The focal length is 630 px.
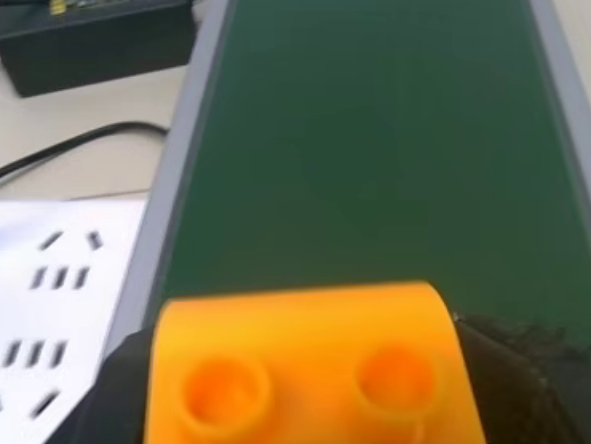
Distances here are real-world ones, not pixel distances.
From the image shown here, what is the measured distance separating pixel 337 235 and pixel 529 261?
3.8cm

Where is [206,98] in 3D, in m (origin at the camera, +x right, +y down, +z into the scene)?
(-0.023, -0.032, 0.169)

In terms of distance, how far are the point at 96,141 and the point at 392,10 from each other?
157 mm

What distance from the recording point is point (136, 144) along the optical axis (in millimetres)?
285

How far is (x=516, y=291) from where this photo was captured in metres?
0.120

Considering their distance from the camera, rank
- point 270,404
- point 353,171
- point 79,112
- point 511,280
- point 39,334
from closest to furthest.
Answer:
point 270,404 < point 511,280 < point 353,171 < point 39,334 < point 79,112

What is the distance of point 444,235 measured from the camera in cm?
13.0

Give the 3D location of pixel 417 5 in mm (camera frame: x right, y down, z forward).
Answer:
(36, -63, 191)

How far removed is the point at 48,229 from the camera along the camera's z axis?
0.210 meters

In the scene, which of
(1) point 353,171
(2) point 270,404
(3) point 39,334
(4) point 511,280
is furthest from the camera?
(3) point 39,334

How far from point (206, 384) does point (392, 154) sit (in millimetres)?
91

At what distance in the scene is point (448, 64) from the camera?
0.170 m

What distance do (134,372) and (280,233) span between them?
6.3cm

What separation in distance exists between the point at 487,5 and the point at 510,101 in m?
0.045

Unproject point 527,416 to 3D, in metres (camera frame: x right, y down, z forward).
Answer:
(0.026, 0.022, 0.070)

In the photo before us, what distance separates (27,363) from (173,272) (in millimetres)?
76

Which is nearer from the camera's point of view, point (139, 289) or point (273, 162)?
point (139, 289)

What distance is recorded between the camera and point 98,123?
11.76 inches

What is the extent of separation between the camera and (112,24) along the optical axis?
30.0cm

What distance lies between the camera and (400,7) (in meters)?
0.191

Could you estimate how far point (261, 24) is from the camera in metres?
0.191

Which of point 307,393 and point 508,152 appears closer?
point 307,393

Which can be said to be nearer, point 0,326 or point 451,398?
point 451,398
